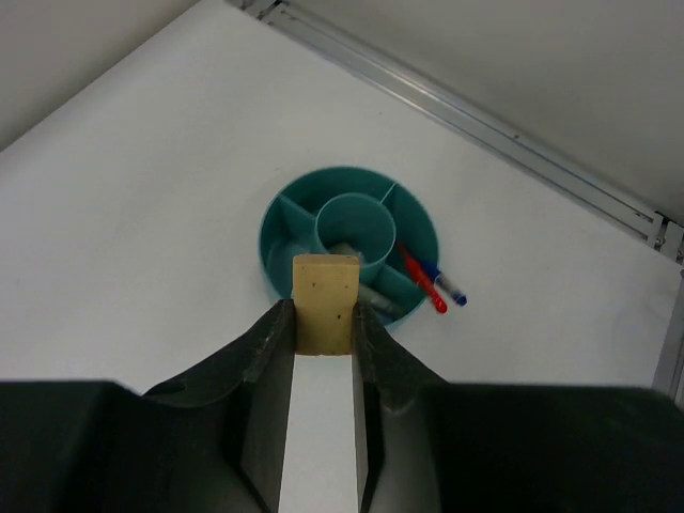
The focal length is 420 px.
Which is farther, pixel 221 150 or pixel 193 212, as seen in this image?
pixel 221 150

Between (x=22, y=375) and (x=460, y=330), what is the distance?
399mm

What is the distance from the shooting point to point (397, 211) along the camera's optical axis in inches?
15.03

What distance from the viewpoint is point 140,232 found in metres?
0.417

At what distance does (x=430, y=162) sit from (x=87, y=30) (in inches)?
15.94

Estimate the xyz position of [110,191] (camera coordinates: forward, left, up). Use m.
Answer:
(0.429, 0.236, 0.074)

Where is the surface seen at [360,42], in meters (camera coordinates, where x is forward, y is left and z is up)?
(0.603, -0.033, 0.321)

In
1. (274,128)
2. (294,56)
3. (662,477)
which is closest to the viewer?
(662,477)

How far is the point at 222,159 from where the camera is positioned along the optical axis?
461mm

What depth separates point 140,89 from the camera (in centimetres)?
48.3

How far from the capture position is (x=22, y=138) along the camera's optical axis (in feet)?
1.439

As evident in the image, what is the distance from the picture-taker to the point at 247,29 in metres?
0.542

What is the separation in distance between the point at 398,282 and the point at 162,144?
0.307 meters

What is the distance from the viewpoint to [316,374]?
38.5cm

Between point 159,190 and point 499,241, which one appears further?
point 499,241

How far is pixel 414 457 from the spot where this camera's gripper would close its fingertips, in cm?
10.4

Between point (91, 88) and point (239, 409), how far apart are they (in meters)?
0.535

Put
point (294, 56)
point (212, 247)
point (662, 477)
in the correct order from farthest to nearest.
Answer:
point (294, 56) > point (212, 247) > point (662, 477)

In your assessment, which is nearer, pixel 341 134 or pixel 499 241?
pixel 499 241

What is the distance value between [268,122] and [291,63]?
0.100 m

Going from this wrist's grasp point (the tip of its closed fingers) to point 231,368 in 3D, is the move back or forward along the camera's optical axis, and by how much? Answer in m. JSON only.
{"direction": "back", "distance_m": 0.063}

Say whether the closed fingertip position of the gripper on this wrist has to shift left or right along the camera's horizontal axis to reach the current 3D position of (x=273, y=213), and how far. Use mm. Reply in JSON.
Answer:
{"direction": "left", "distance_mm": 49}

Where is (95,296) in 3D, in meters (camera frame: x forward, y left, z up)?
(0.387, 0.227, -0.031)

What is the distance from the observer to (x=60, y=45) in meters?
0.429

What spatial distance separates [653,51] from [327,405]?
50.1 cm

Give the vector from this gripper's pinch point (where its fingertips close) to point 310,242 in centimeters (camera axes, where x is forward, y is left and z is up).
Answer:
(22.6, 1.9, 3.6)

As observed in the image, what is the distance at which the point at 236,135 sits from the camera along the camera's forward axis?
18.74 inches
